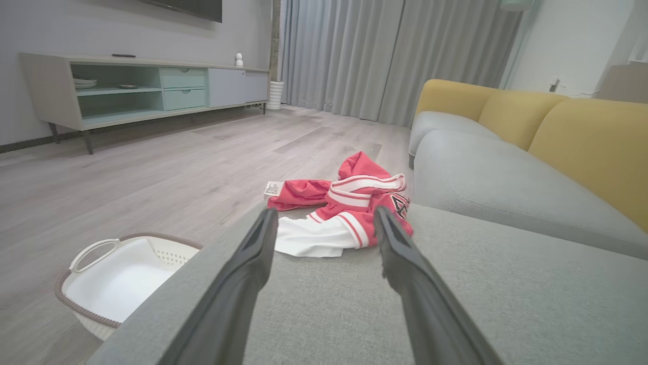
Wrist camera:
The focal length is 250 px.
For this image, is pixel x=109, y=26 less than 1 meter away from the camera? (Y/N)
N.
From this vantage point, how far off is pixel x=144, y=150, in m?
1.536
